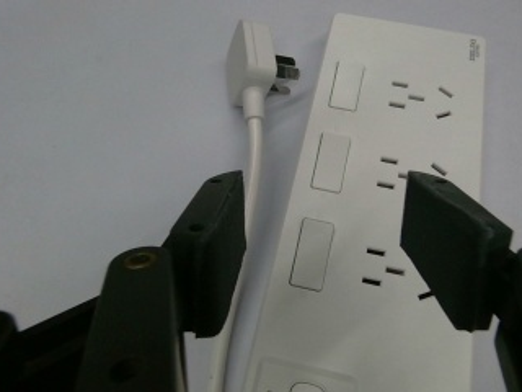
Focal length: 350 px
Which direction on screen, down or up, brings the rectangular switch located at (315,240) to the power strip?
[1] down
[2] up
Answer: [1] down
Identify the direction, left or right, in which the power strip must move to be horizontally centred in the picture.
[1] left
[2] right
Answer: [1] left
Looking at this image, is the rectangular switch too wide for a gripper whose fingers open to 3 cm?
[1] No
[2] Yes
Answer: [1] No
